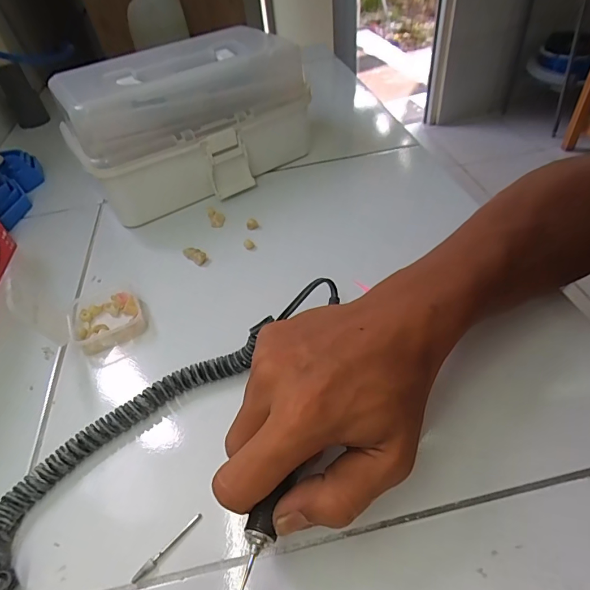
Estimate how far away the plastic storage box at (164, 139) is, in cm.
46.6
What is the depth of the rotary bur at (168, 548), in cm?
22.4
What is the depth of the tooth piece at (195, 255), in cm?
40.0
